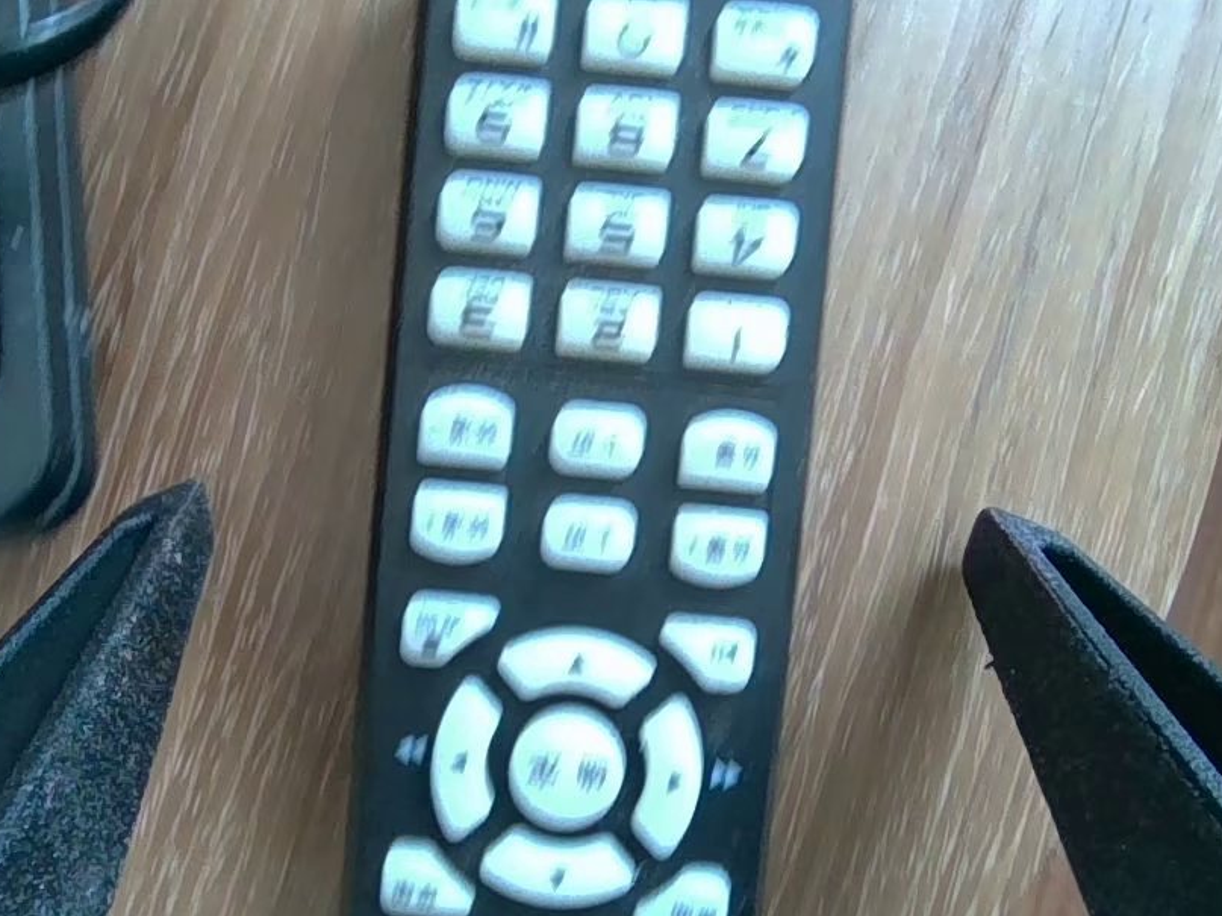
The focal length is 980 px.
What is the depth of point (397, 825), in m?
0.111
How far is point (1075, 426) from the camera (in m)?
0.129
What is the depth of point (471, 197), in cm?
11.1
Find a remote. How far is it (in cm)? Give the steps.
Pixel: (624, 117)
Opposite edges: (376, 517), (795, 554)
Apparent span = sqrt((795 - 376)^2 + (554 - 517)^2) = 421 px
Physical span: about 4.8 cm
Distance = focal length * physical span / apparent span = 980 * 4.8 / 421 = 11.2 cm
